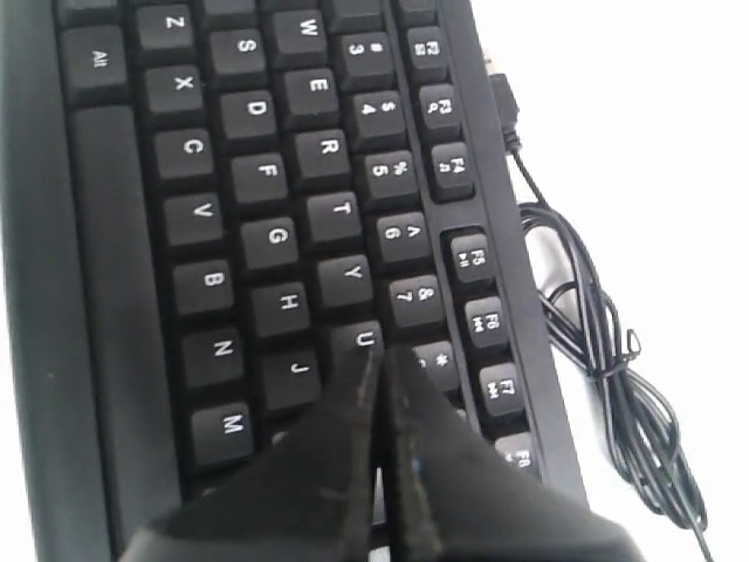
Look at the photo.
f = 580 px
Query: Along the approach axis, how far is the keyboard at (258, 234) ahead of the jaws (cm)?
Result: 5.1cm
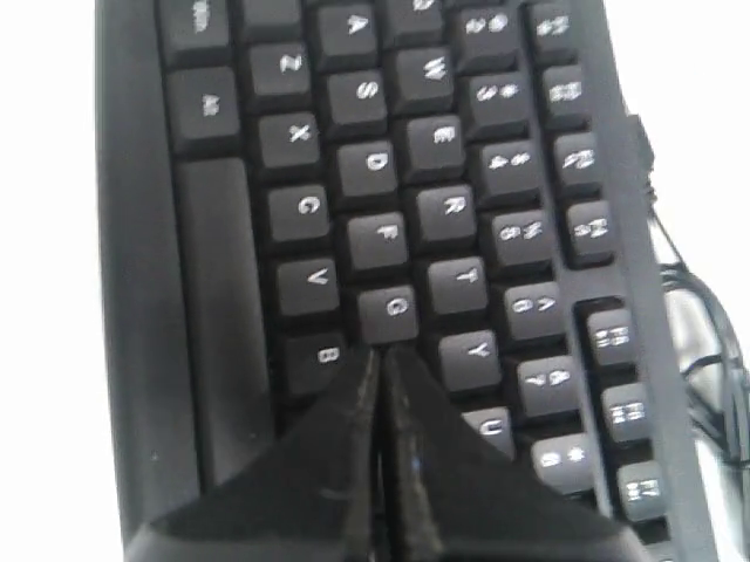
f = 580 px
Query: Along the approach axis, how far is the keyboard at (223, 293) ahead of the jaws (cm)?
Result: 2.9cm
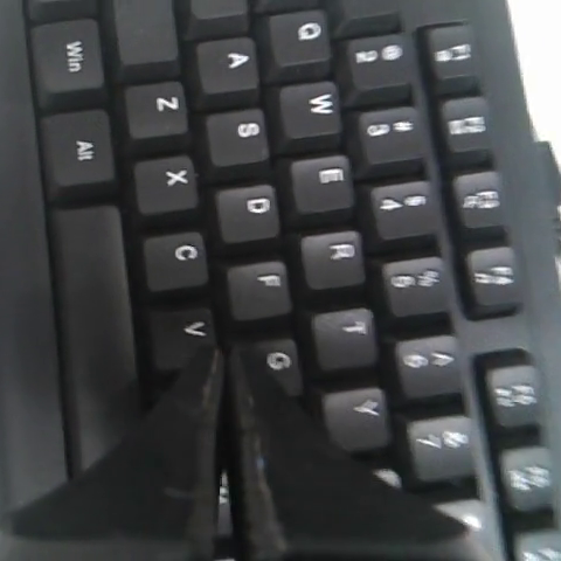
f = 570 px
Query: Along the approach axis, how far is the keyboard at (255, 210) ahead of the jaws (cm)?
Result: 3.4cm
